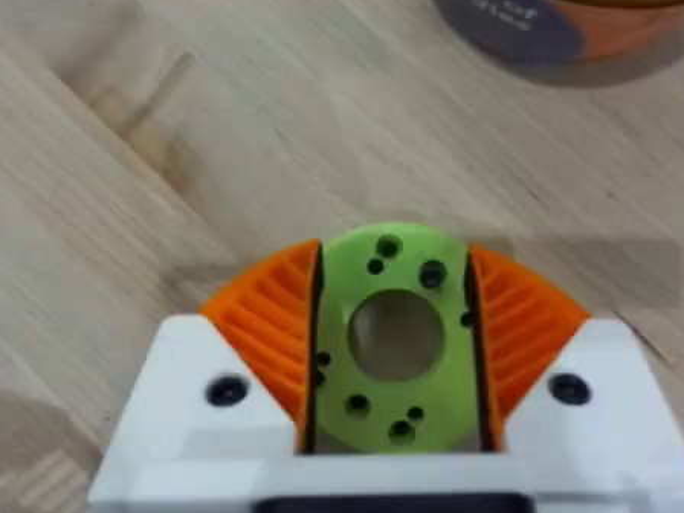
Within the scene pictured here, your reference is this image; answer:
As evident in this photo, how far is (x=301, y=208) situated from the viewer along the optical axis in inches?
9.19

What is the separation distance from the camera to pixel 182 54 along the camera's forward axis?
24.1 centimetres

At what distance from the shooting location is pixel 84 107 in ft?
0.795

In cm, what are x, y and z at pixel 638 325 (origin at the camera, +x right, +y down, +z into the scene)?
(12.2, 2.9, 22.1)

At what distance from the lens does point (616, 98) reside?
0.744 ft

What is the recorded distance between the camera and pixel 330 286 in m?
0.211

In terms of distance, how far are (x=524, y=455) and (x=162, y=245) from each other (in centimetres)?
17.3

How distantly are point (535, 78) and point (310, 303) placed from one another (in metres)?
0.138

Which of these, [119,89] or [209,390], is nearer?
[209,390]

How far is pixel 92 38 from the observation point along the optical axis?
0.799 feet

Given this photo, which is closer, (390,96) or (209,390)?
(209,390)

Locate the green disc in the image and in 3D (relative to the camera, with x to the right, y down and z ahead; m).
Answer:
(394, 336), at (0.022, 0.032, 0.225)

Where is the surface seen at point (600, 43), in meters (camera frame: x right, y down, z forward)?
(0.090, -0.074, 0.187)

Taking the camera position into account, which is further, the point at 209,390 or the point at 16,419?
the point at 16,419

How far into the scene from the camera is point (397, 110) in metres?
0.233

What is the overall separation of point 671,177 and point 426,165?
102 millimetres

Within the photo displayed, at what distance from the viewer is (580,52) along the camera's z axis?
0.643ft

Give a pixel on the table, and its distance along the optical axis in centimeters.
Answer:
(75, 182), 24.1 centimeters

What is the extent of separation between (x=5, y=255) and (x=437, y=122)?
0.613 feet
